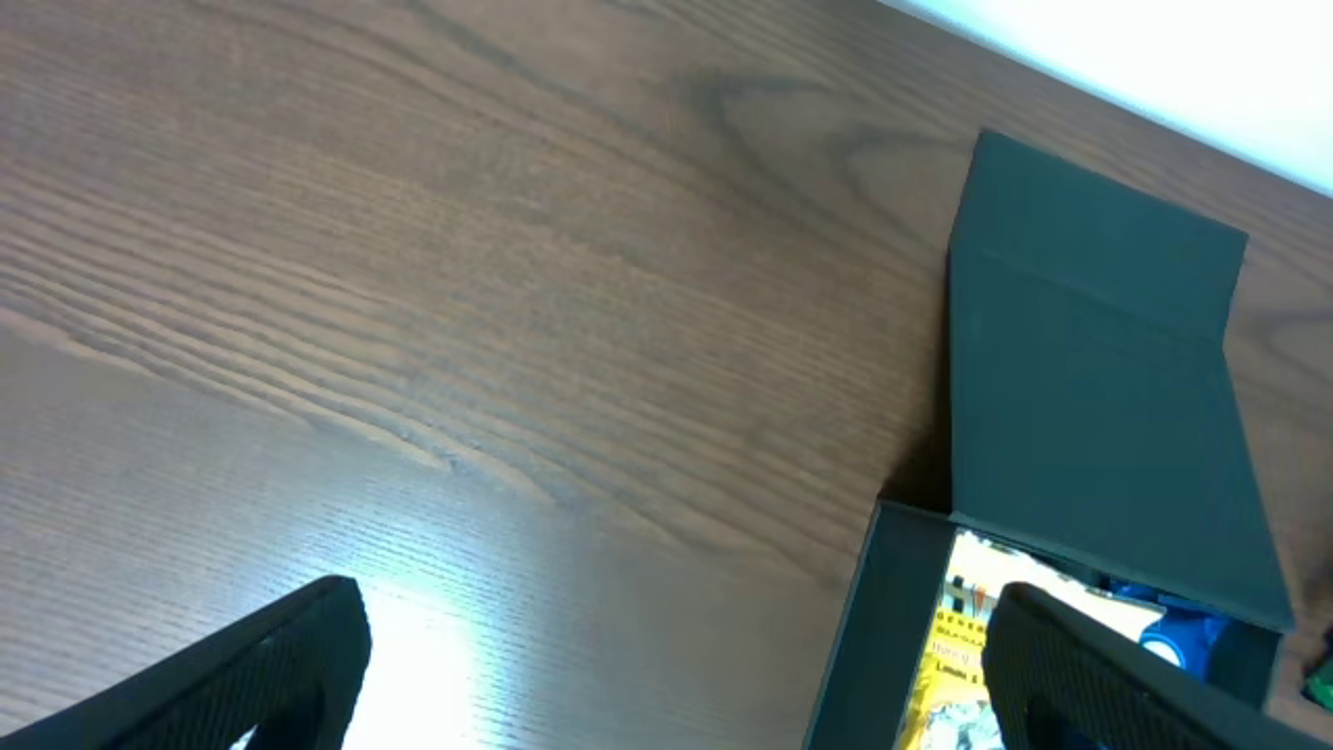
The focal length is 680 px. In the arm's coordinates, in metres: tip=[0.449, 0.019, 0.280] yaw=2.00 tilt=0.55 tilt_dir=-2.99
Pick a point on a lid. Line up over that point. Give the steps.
Lid: pixel (1104, 476)
Where the gripper would land: (585, 472)
Gap right in the picture ~ 0.275 m
Gap up in the picture ~ 0.001 m
Picture right, in the arm's axes = (cos(yaw), sin(yaw)) = (cos(2.00), sin(2.00)) = (-0.416, 0.909)
Picture up, in the arm's axes = (-sin(yaw), cos(yaw)) = (-0.909, -0.416)
Move = gap right * picture right + gap up * picture up = 0.275 * (-0.416, 0.909) + 0.001 * (-0.909, -0.416) = (-0.115, 0.250) m
Target = tip + move = (0.449, 0.019) + (-0.115, 0.250) = (0.334, 0.269) m
Distance to move = sqrt((-0.115)**2 + 0.250**2) = 0.275 m
Lined up already (within 0.02 m)? 0.275 >= 0.02, so no
